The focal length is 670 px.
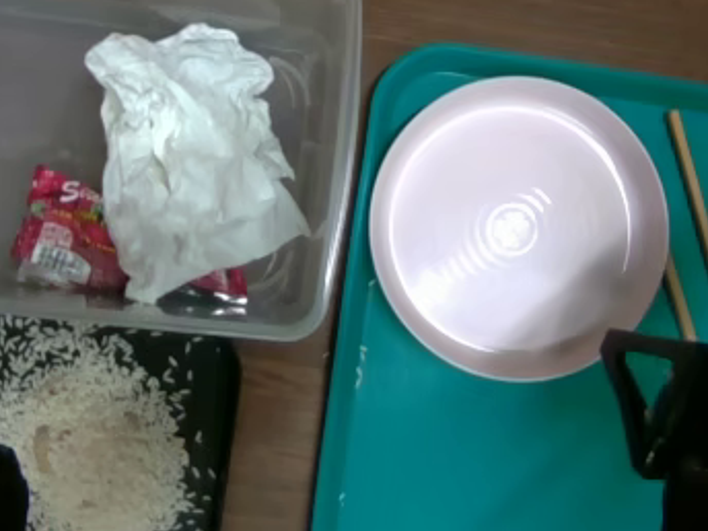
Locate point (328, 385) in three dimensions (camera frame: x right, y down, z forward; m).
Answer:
(-0.016, 0.075, 0.419)

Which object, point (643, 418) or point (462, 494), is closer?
point (643, 418)

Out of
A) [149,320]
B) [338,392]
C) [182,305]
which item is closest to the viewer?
[149,320]

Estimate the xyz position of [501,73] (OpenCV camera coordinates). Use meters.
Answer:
(0.094, -0.124, 0.426)

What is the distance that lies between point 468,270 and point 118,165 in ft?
0.71

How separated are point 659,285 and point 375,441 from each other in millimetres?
202

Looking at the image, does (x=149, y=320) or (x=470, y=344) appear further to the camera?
(x=470, y=344)

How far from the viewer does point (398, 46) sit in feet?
1.41

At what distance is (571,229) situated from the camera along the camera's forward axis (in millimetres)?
427

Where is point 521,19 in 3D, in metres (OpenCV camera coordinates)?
(0.110, -0.162, 0.436)

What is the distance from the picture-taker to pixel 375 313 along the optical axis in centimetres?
42.0

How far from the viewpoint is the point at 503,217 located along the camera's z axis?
0.42m

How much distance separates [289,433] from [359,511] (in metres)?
0.06

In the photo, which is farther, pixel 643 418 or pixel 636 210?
pixel 636 210

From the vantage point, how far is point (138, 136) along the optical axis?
36.2 centimetres

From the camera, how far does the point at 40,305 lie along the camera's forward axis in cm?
34.3

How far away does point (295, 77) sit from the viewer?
41.9 centimetres

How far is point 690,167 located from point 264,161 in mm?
275

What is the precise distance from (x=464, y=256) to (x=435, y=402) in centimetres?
9.3

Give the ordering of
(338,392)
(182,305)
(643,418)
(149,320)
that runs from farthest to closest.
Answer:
(338,392) > (182,305) > (149,320) > (643,418)

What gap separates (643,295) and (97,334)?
338 millimetres

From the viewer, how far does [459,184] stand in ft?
1.39

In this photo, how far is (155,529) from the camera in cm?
40.3
